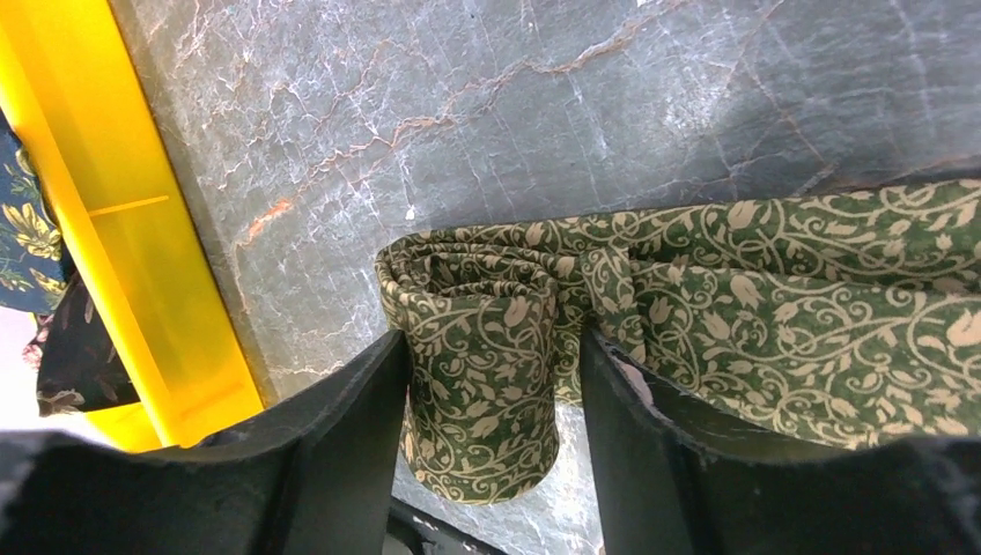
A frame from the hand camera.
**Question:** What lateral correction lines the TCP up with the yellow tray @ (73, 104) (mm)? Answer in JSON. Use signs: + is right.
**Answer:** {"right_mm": -211}

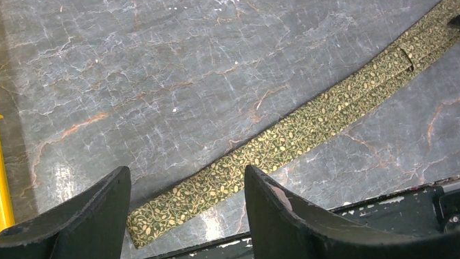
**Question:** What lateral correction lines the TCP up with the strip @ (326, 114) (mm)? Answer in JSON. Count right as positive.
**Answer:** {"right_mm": 189}

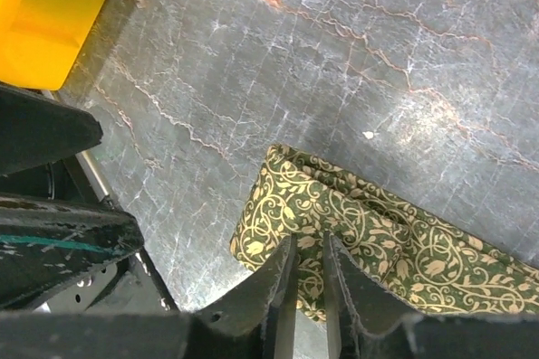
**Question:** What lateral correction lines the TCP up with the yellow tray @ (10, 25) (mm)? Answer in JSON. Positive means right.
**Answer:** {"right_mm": -166}

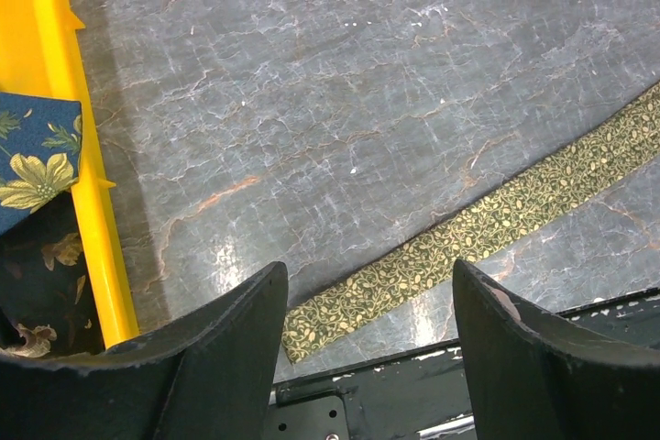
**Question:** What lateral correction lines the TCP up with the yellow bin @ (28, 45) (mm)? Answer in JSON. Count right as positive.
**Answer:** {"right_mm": -255}

